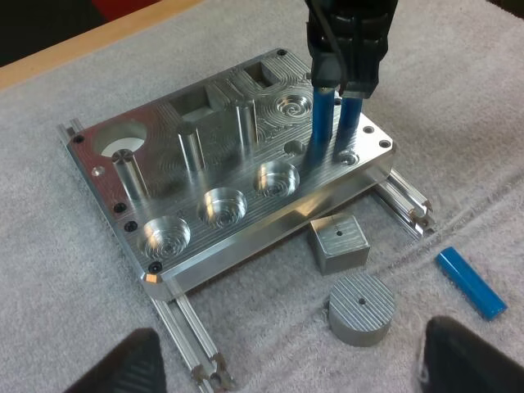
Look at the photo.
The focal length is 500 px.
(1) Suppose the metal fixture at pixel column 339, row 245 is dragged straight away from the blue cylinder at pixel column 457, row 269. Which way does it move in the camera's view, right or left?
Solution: left
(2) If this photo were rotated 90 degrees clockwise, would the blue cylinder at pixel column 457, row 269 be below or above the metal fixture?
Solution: below
